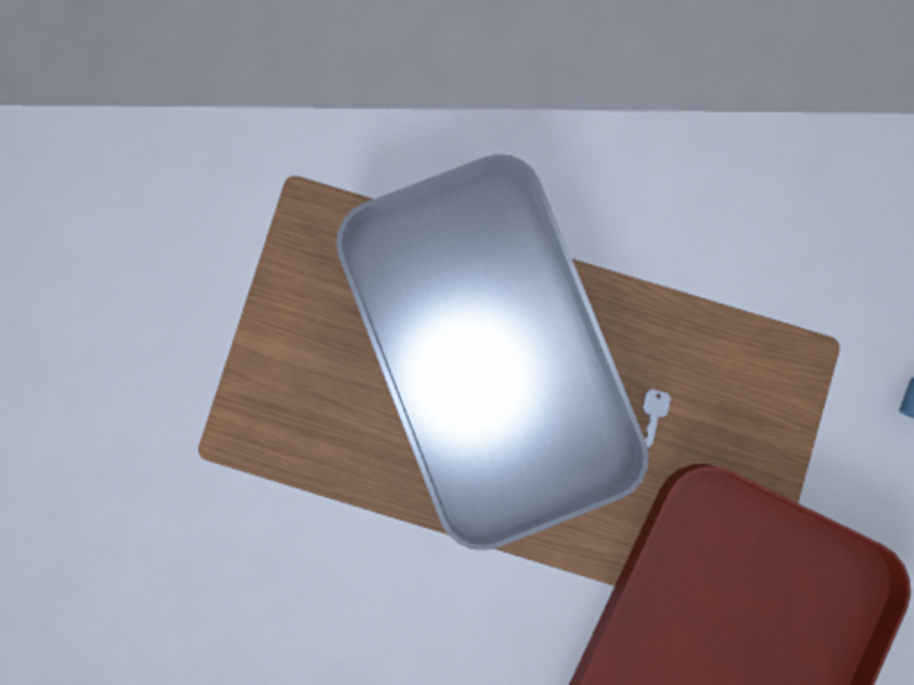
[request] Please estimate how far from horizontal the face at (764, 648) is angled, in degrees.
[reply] 0 deg
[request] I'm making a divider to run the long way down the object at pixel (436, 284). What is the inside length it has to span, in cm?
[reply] 25.6 cm
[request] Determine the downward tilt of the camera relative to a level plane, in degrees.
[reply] 86 deg
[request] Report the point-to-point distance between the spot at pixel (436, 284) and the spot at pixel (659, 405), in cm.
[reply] 19.0 cm
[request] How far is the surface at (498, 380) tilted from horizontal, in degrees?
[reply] 0 deg
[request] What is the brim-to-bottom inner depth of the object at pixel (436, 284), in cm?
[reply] 3.0 cm
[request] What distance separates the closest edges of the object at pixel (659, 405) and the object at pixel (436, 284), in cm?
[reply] 0.6 cm
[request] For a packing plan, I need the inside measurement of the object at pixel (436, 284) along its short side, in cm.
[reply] 14.8 cm
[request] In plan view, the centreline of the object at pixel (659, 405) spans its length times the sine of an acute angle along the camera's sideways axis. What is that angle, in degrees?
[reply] 9 deg
